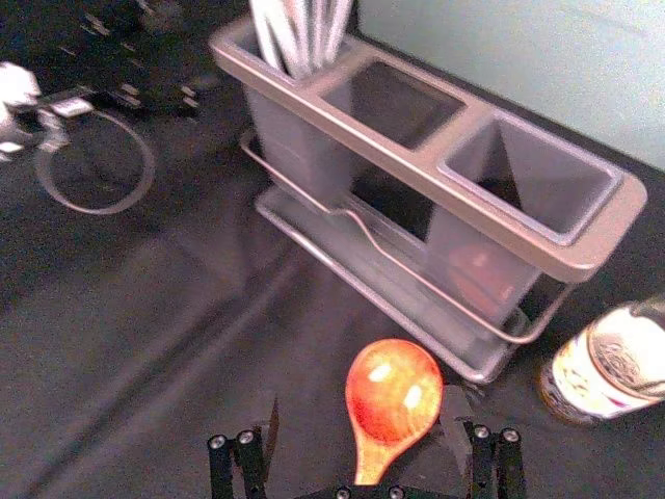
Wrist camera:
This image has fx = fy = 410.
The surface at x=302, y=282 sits 33.1 cm from the camera.
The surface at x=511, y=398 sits 27.9 cm from the camera.
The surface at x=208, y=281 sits 33.8 cm from the camera.
